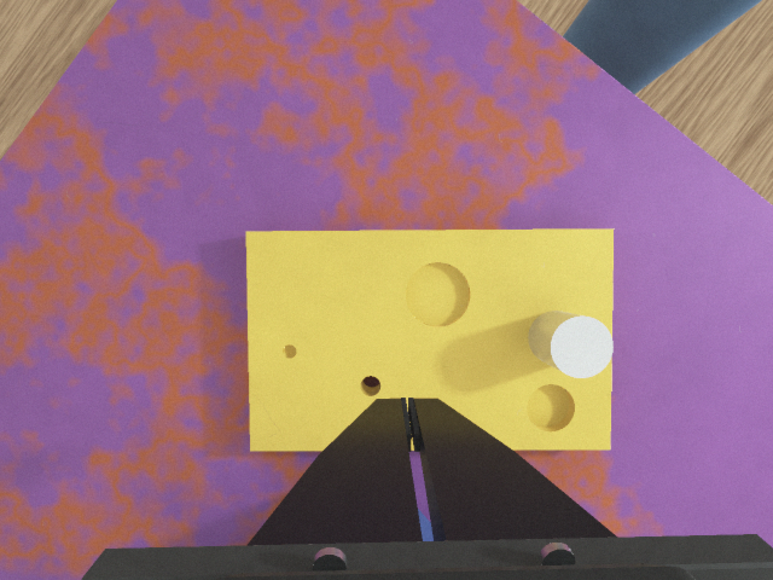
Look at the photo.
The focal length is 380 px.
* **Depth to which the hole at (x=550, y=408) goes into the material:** 0.6 cm
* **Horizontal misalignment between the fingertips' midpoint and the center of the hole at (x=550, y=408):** 8.1 cm
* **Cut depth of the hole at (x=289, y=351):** 0.3 cm
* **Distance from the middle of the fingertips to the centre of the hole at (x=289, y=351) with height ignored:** 5.7 cm
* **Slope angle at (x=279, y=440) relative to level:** 0°
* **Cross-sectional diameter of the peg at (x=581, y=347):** 2.7 cm
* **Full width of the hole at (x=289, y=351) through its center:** 0.7 cm
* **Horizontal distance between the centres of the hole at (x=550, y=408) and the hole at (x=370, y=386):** 9.3 cm
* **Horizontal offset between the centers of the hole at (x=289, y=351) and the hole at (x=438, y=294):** 8.1 cm
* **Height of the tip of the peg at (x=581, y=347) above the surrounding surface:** 2.7 cm
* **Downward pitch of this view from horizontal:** 88°
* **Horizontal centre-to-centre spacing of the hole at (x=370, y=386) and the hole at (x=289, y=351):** 4.5 cm
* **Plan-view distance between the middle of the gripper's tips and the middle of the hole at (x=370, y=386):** 2.0 cm
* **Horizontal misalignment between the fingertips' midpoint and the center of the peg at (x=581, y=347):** 7.9 cm
